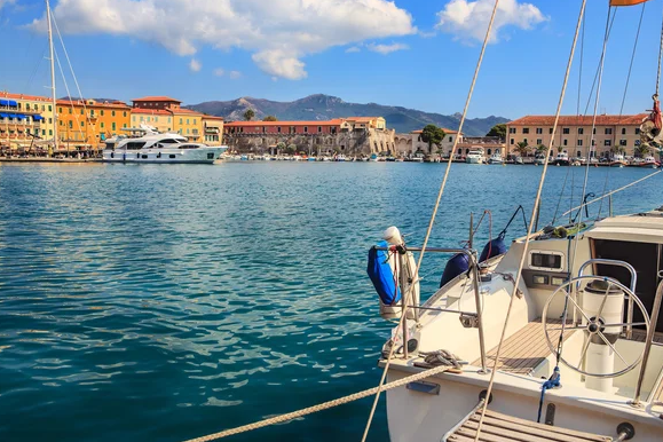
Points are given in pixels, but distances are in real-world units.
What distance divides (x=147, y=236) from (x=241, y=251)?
4.40 meters

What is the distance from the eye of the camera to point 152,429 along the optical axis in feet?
19.7

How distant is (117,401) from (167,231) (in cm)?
1384

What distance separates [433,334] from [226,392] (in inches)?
114

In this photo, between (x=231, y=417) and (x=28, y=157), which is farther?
(x=28, y=157)

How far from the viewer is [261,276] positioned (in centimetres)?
1320

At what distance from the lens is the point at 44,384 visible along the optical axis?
7.05 m

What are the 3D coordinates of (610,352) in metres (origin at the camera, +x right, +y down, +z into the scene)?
(2.47, 1.16, 4.95)

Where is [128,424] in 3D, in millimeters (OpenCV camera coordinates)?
(-2205, 2211, 6121)

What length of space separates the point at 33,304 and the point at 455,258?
790 centimetres

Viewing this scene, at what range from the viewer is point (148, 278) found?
1271cm

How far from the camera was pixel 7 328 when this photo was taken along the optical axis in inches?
363

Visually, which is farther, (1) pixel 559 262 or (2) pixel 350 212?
(2) pixel 350 212

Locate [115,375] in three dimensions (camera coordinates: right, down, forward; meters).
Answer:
(-2.84, 2.02, 7.39)

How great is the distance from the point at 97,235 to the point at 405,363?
16.5 metres

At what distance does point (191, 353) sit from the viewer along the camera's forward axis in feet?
26.8

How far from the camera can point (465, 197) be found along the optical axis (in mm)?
39125

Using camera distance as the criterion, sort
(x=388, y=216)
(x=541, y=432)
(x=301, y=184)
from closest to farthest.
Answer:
1. (x=541, y=432)
2. (x=388, y=216)
3. (x=301, y=184)

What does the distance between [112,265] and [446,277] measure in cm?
852

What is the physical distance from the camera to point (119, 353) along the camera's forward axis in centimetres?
814

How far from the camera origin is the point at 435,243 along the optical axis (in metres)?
18.8

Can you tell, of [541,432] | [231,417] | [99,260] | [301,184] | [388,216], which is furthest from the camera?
[301,184]

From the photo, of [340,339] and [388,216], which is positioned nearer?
[340,339]
